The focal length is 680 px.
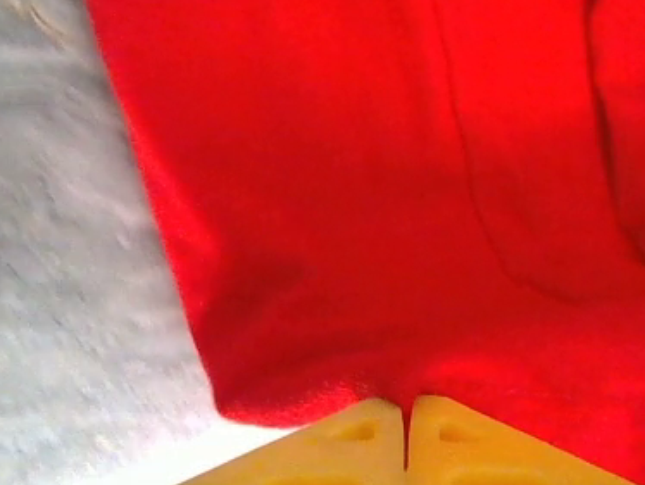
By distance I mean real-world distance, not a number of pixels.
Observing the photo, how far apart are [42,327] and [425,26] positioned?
0.396ft

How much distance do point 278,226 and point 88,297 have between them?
1.79 inches

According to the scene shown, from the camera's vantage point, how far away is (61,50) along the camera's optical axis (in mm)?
151

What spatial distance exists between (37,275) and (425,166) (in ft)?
0.327

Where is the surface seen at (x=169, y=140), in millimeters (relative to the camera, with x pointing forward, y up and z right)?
(159, 24, -35)

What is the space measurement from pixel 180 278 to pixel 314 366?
3.7cm

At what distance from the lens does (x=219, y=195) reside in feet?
0.536

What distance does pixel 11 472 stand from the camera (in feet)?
0.514

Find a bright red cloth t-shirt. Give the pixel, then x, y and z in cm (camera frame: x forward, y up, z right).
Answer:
(421, 80), at (18.3, 4.5, 2.7)

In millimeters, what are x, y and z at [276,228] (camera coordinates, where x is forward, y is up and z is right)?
(168, 4, -11)

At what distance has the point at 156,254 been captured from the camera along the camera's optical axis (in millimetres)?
164

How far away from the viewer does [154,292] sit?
16.5 cm

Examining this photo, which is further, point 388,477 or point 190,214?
point 190,214

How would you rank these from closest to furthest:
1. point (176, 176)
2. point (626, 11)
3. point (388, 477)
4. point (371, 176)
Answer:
point (388, 477) < point (176, 176) < point (371, 176) < point (626, 11)

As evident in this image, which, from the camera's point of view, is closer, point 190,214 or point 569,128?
point 190,214

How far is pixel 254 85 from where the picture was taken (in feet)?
0.548

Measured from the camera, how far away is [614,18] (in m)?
0.207

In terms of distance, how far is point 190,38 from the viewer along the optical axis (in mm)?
160
